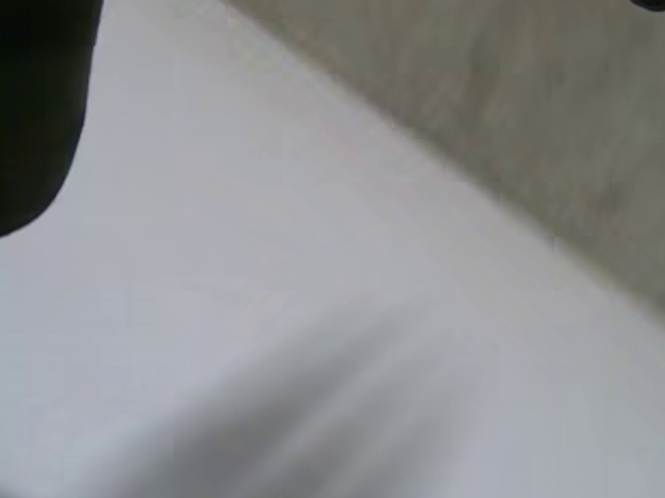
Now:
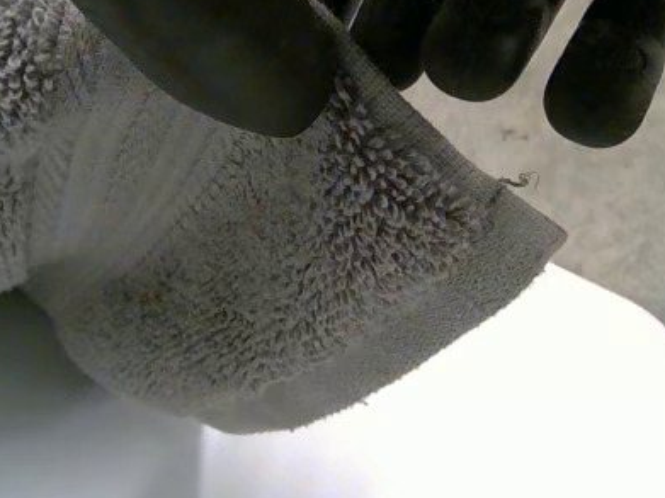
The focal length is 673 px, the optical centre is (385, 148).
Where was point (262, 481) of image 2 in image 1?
out of view
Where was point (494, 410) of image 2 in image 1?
out of view
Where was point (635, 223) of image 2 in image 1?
out of view
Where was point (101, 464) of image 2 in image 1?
out of view
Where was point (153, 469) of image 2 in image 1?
out of view
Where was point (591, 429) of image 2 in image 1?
out of view
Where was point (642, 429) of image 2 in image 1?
out of view
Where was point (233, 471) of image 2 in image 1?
out of view
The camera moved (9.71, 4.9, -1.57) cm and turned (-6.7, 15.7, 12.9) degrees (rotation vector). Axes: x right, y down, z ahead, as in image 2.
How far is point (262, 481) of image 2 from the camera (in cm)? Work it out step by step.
Same point in image 1: out of view, so can't triangulate
Depth ≈ 32.0 cm
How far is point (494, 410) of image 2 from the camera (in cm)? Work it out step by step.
Same point in image 1: out of view, so can't triangulate
Depth ≈ 43.5 cm
